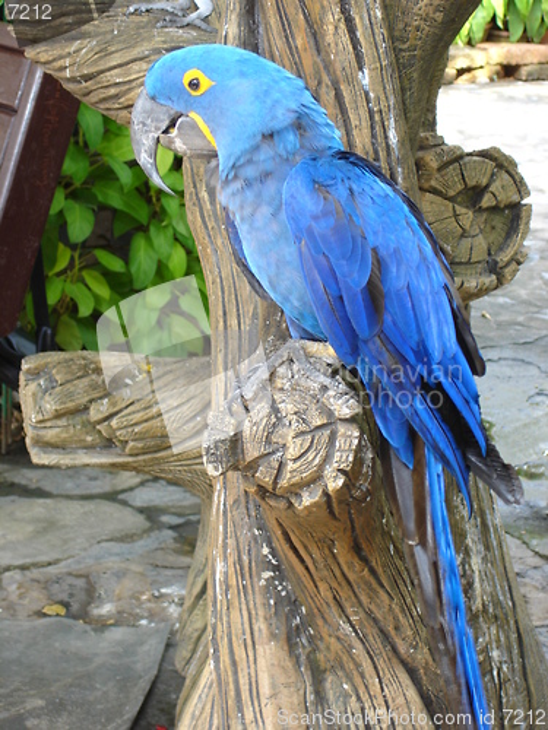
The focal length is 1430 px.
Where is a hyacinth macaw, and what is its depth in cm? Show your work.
Location: (342, 279)
Endpoints: (208, 45), (482, 723)
Span in the image = √((482 - 208)² + (723 - 45)²) = 731 px
True span ≈ 84.0 cm
Depth = focal length · true span / span in the image = 1430 · 84.0 / 731 = 164.3 cm
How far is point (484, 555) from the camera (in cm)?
194.4
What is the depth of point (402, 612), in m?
1.748
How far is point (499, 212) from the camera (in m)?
2.018
